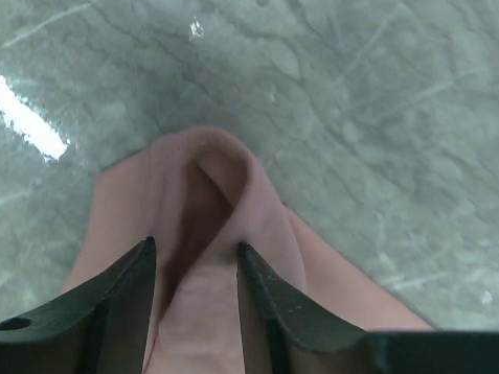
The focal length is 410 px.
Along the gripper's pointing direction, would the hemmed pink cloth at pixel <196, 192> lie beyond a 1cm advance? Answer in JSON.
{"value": true}
